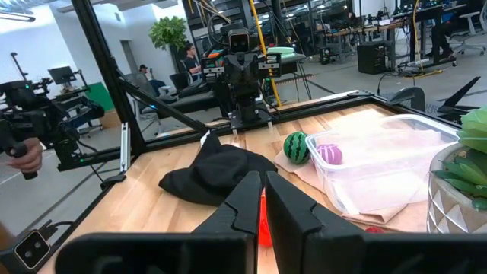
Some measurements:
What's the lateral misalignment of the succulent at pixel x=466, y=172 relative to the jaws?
Right: 13.3 cm.

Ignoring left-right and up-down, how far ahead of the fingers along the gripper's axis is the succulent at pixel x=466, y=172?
4.5 cm.

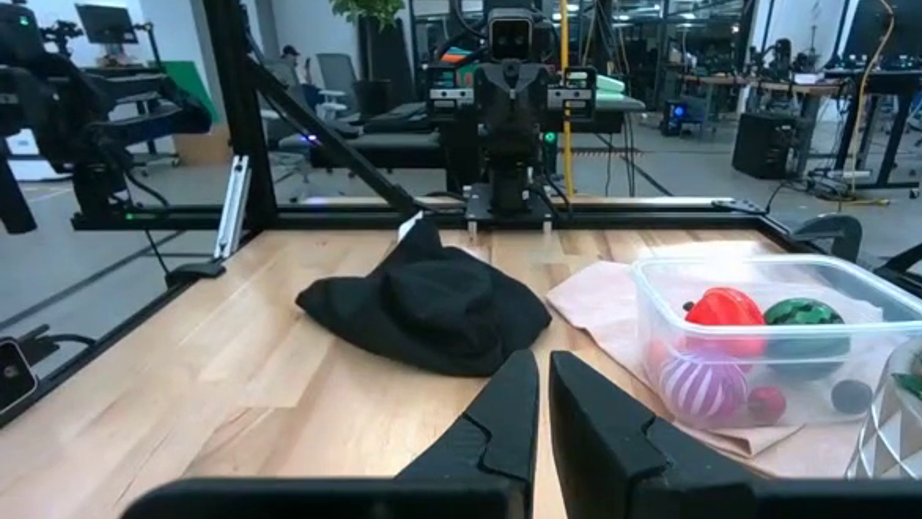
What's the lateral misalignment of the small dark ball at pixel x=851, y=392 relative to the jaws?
Right: 20.8 cm.

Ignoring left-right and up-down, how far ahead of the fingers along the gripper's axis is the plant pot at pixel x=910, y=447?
4.3 cm.

